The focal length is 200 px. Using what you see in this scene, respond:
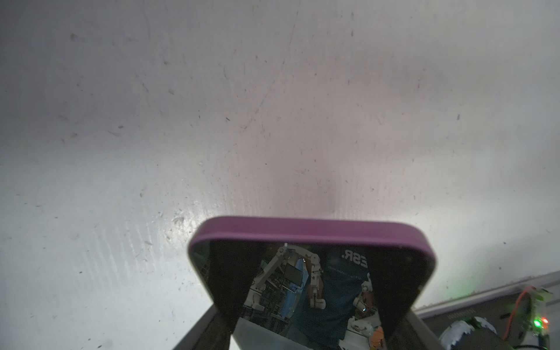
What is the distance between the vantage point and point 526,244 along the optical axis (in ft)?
0.677

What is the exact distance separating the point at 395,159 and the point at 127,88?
16.8 cm

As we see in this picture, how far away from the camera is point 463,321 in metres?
0.199

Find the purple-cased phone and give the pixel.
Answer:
(312,231)

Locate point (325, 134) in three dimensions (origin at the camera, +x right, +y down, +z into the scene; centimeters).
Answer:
(1.6, -3.5, 13.0)

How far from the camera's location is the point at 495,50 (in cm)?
14.2

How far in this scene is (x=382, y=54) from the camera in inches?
4.95

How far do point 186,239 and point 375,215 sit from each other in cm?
13.6

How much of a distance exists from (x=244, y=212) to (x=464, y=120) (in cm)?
17.6

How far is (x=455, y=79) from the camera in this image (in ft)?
0.462

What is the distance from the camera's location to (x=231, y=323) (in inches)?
3.35

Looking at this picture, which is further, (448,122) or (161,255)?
(448,122)

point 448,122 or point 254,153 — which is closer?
point 254,153

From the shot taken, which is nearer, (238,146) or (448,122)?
(238,146)

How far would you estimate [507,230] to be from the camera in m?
0.194

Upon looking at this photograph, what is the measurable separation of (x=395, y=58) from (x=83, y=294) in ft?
0.795

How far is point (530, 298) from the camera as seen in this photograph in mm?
216

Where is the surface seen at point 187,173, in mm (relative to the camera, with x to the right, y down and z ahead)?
(-68, -9, 117)
